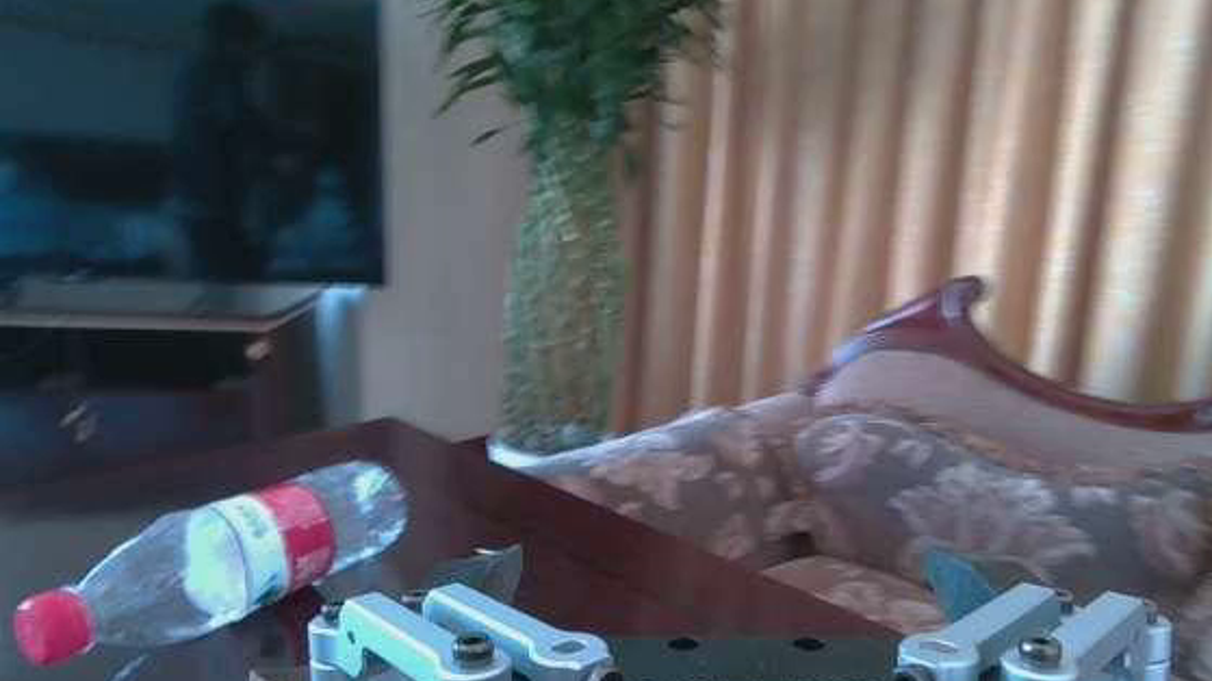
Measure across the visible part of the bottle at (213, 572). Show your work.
Real size ≈ 6.6 cm
Opposite edges: (189, 507), (232, 623)
Size in the image = √((232 - 189)² + (623 - 507)²) = 124 px
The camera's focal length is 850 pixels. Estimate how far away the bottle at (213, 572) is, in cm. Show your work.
Distance = focal length × real size / size in the image = 850 × 6.6 / 124 = 45.2 cm
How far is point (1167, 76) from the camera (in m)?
1.812
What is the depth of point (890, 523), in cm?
144.3
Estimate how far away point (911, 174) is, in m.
2.244
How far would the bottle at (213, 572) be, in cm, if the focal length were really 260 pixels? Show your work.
Distance = focal length × real size / size in the image = 260 × 6.6 / 124 = 13.8 cm
